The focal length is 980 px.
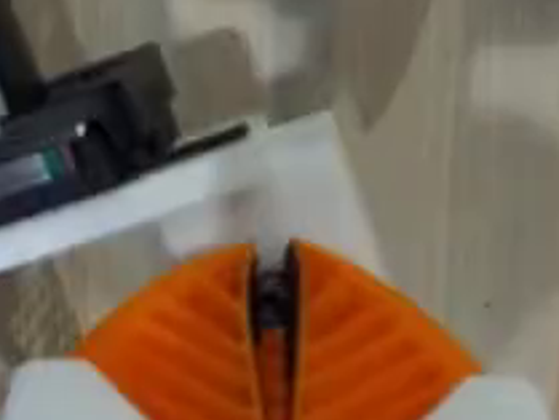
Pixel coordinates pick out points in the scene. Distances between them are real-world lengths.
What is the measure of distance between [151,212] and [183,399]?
37 millimetres

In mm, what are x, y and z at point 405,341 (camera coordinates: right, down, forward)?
(22, 23, 171)

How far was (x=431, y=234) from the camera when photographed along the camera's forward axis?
0.375 metres

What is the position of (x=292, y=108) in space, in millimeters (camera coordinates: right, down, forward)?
(5, -38, 367)

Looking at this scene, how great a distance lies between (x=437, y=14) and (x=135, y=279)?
0.155 m

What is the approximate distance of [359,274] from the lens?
18.9cm

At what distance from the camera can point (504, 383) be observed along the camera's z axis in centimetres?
16.3

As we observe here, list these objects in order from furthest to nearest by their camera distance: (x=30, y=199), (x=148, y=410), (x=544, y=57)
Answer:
(x=544, y=57)
(x=30, y=199)
(x=148, y=410)

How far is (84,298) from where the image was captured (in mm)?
393

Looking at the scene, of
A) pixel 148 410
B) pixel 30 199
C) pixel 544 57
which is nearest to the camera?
pixel 148 410

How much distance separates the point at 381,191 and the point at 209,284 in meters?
0.190

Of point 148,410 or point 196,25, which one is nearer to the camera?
point 148,410

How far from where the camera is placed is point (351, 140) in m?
0.368

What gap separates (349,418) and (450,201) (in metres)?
0.221

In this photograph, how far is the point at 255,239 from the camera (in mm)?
190

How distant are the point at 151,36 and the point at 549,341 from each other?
7.57 inches

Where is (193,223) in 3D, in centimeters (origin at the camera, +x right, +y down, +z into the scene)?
(-1.6, 0.3, 18.7)

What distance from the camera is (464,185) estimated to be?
1.211ft

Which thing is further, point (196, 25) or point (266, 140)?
point (196, 25)

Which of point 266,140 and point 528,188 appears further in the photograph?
point 528,188

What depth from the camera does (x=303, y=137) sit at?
0.187m

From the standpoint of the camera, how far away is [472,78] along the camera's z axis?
1.178ft
